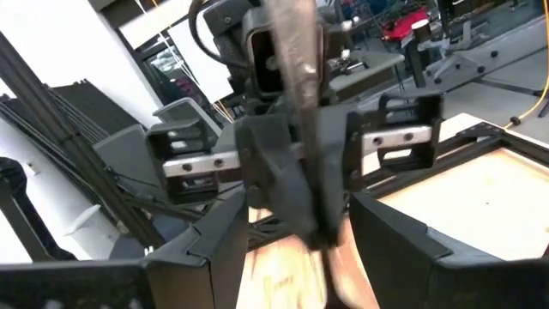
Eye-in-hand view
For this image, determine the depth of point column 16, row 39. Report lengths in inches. 103.6 in, roughly.
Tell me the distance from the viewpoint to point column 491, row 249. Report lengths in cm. Point column 491, row 249 sits about 36.9 cm away.
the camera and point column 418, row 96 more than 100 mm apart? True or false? True
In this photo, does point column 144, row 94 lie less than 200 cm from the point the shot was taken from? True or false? False
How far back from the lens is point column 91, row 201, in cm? 272.1 cm or so.
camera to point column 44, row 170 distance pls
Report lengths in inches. 97.6 in or so.
